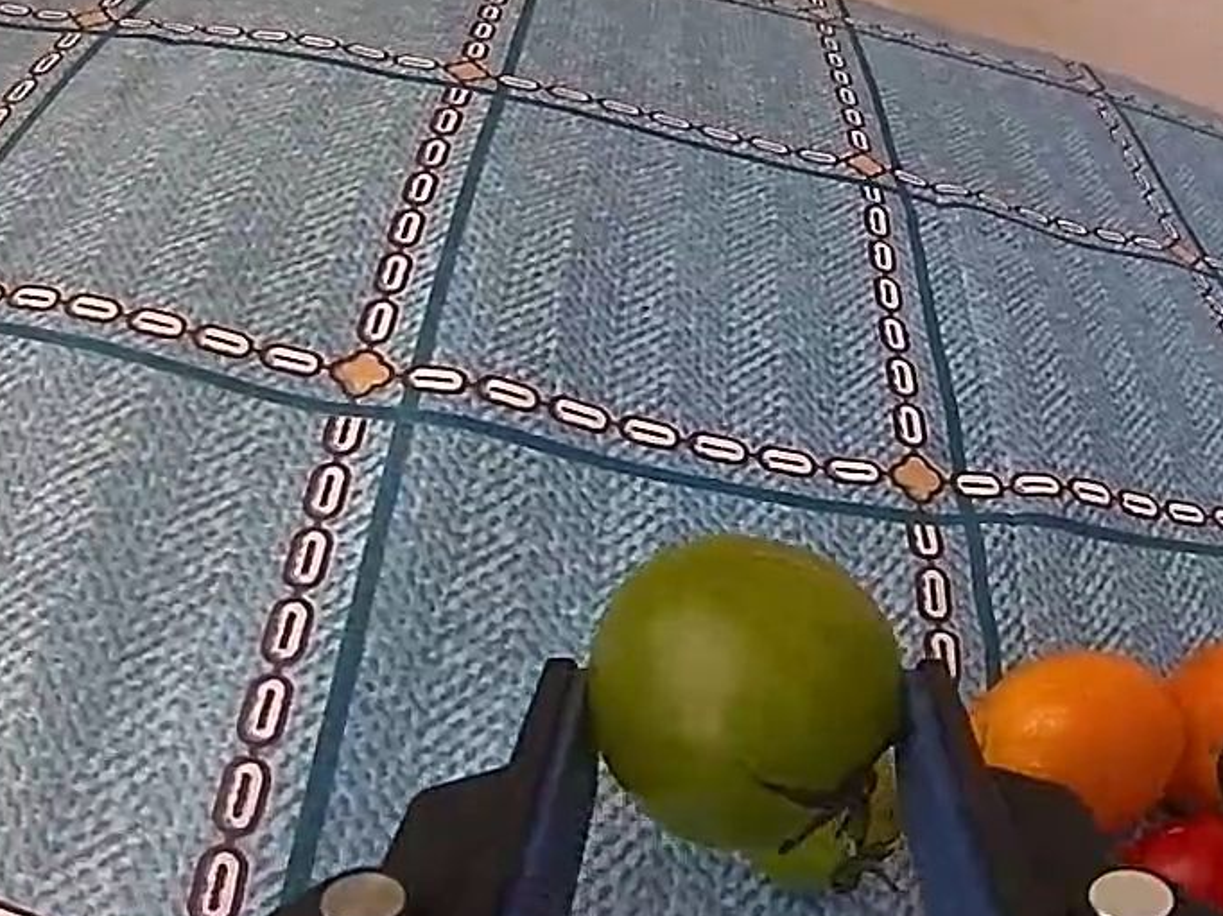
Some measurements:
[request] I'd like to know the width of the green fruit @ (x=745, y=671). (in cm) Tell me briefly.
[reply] To fit around the green fruit @ (x=745, y=671), the fingers should spread 3.4 cm.
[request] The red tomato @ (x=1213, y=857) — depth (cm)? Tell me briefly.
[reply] The estimated depth of the red tomato @ (x=1213, y=857) from the camera is 18.1 cm.
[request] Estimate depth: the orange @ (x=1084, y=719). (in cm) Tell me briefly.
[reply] The orange @ (x=1084, y=719) appears at a camera distance of 18.8 cm.
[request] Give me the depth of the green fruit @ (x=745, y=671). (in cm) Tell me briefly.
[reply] The z-distance from the camera to the green fruit @ (x=745, y=671) is 10.9 cm.
